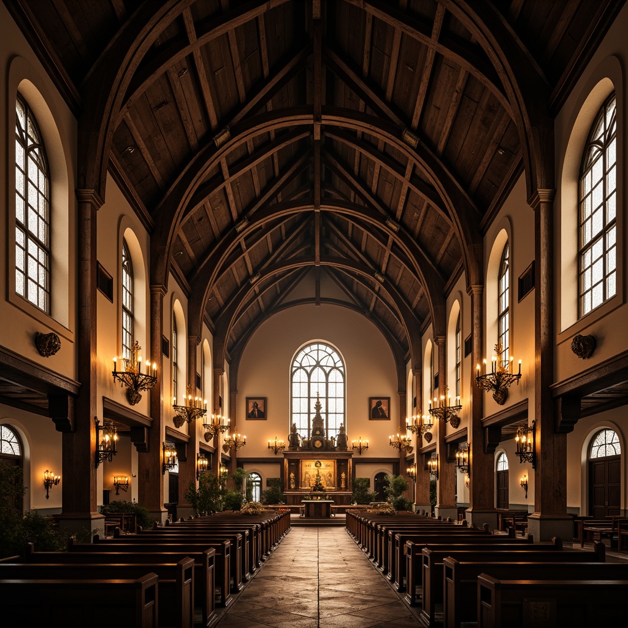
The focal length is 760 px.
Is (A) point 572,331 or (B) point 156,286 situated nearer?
(A) point 572,331

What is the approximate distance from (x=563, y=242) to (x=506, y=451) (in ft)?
55.0

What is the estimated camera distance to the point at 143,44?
14805mm

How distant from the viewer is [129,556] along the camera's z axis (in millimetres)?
8820

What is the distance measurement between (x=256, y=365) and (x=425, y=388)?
11.7 metres

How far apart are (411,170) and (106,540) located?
1520cm

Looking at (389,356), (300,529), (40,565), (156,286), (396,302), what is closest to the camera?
(40,565)

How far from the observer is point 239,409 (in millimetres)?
41719

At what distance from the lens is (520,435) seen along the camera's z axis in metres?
16.0

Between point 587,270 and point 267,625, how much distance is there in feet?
28.4

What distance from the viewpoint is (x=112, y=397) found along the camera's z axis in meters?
16.6

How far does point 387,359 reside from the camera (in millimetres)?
41969

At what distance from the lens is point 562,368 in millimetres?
14375

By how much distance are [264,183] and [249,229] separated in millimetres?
1964

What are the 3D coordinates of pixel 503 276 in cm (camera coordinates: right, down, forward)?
(514, -102, 2064)

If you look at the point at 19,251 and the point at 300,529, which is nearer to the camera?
the point at 19,251

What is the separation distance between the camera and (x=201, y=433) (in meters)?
28.7

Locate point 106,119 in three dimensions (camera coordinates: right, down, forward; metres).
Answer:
(-4.02, -3.76, 14.70)

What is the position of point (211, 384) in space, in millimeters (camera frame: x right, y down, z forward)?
(-4616, 3202, 34344)

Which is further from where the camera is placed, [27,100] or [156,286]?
[156,286]

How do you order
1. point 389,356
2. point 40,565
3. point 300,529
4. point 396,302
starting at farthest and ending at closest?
point 389,356
point 396,302
point 300,529
point 40,565

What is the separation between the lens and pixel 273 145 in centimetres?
2402

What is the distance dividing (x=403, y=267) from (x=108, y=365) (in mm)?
17471
